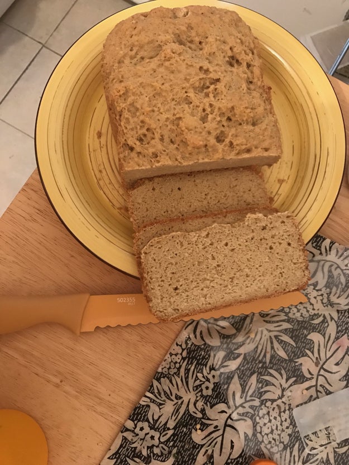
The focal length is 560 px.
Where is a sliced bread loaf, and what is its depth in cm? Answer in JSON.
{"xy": [187, 92], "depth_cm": 44.6}
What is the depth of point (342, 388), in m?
0.466
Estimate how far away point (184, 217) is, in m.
0.470
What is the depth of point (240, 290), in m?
0.465
